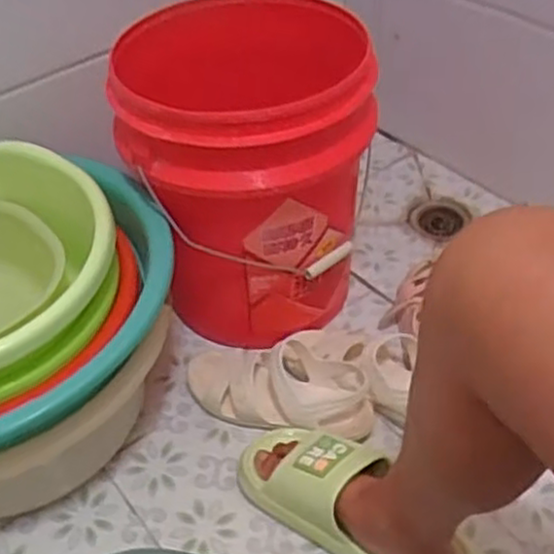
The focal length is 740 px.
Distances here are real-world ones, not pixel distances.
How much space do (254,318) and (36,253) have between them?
30.5 cm

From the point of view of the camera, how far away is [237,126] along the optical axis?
75.9 cm

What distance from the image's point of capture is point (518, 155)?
1292 millimetres

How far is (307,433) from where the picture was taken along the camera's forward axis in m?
0.887

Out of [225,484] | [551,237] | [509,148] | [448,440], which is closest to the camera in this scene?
[551,237]

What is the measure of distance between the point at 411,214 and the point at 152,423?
58.4 centimetres

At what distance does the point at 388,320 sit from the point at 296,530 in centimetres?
33.5

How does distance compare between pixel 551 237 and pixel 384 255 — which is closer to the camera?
pixel 551 237

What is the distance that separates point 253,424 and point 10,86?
548mm

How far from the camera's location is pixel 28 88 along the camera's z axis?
99.0 centimetres

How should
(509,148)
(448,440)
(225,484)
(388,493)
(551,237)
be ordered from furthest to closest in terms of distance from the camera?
(509,148), (225,484), (388,493), (448,440), (551,237)

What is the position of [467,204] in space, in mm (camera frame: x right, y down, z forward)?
(323, -123, 1260)

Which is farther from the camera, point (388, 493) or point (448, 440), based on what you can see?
point (388, 493)

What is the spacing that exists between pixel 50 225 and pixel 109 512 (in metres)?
0.366

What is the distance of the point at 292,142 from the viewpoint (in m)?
0.783

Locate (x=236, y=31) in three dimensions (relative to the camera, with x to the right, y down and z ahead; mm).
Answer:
(-54, -328, 977)

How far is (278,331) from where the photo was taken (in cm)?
101.8

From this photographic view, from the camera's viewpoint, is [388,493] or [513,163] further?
[513,163]

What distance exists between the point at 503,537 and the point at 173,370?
464mm

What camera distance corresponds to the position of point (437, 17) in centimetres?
119.4

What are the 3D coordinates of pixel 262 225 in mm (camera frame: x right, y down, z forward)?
(-17, -60, 861)

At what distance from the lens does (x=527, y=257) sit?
1.319 ft

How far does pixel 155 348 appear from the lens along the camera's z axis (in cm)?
85.3
